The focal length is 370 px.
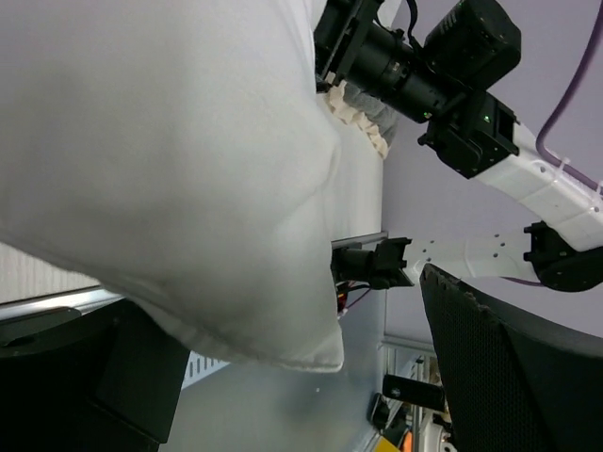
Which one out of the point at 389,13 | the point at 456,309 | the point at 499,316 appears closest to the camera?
the point at 499,316

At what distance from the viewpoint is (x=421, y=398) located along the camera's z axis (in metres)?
0.98

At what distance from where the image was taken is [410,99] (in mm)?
358

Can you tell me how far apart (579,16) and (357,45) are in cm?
75.9

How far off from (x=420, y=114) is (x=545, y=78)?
0.63 m

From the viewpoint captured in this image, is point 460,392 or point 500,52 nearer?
point 460,392

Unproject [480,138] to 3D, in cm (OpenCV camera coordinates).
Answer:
(17.3, -8.7, 36.1)

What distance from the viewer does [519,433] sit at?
77 mm

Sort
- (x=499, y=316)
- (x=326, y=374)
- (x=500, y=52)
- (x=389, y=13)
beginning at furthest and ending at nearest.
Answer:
1. (x=389, y=13)
2. (x=326, y=374)
3. (x=500, y=52)
4. (x=499, y=316)

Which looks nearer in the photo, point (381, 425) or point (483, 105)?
point (483, 105)

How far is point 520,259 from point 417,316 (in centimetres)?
50.5

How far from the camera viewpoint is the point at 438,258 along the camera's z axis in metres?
0.59

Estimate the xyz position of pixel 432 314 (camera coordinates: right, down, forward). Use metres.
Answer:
(0.045, 0.032, 0.131)

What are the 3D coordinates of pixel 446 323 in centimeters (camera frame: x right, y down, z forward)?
(4.5, 3.1, 11.7)

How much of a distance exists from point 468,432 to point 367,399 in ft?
3.04

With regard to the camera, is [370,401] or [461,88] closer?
[461,88]

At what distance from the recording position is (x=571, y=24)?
2.538 feet

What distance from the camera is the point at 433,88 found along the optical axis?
1.165ft

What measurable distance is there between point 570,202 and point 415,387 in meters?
0.76

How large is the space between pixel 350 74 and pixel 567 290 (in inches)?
16.47

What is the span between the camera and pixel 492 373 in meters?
0.09

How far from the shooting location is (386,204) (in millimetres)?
995

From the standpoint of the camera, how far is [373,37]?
0.33m
